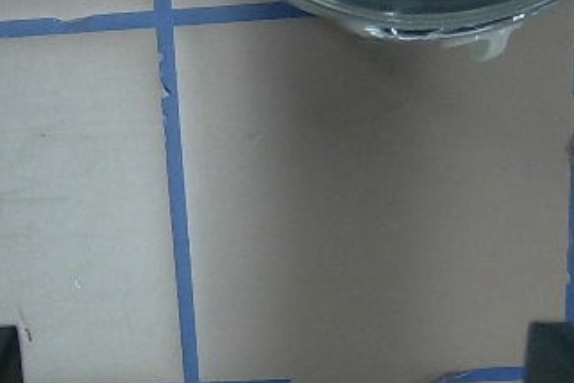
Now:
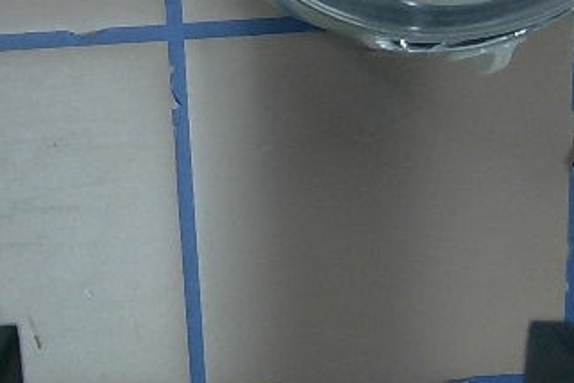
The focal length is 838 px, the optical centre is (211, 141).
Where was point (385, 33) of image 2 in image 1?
[374, 20]
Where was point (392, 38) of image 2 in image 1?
[382, 25]
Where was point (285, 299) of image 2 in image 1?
[278, 291]
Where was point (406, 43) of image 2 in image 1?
[397, 31]
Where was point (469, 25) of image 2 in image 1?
[461, 12]
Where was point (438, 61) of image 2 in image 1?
[432, 48]
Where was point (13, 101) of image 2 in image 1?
out of view
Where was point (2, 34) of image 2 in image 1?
out of view
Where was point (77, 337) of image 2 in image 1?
[68, 329]
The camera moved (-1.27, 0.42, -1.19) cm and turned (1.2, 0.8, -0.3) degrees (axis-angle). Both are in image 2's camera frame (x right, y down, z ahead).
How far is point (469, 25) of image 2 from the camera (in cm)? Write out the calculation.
In image 1: (461, 12)
Lens distortion: small
Corrected for the turn = (461, 12) rotated by (-1.2, -0.8, 0.3) degrees = (448, 32)
Parallax in x = 448 - 469 = -21 px
Pixels from centre = 448 - 211 = 237 px
Depth = (focal length * move right - pixels from centre * move ahead) / parallax = (838 * (-1.27) - 237 * (-1.19)) / (-21) = (-1064.26 - (-282.03)) / (-21) = -782.23 / (-21) = 37.2 cm
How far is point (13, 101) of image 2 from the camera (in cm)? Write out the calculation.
In image 1: out of view, so can't triangulate
Depth by eye: about 51.1 cm
